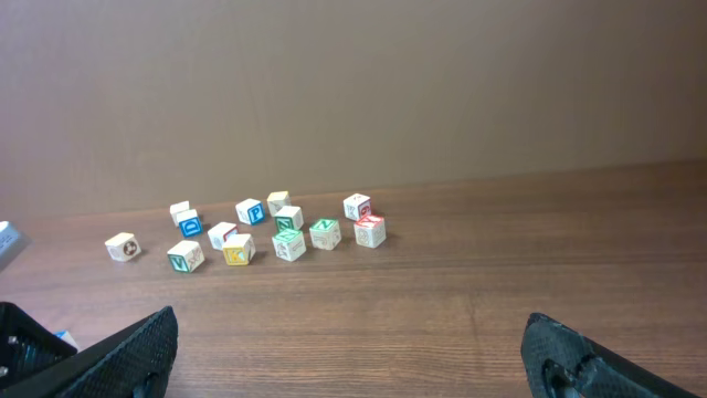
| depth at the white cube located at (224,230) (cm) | 50.4 |
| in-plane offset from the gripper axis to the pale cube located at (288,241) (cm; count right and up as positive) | -8.0, -16.9 |
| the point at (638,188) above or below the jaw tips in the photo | above |
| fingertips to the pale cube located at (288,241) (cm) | 37.2 |
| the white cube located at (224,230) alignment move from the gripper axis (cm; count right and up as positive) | -17.9, -17.9 |
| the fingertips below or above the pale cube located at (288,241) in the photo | below |
